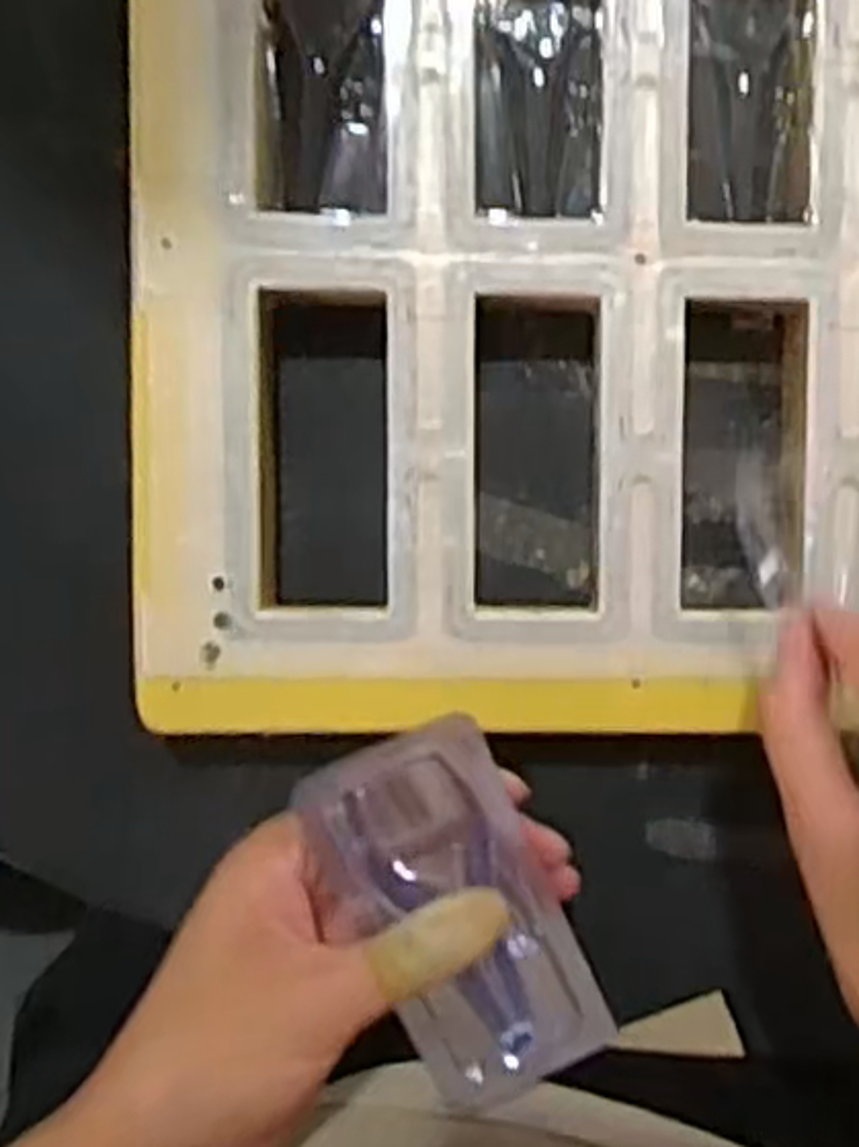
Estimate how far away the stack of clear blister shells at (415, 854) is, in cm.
37.4
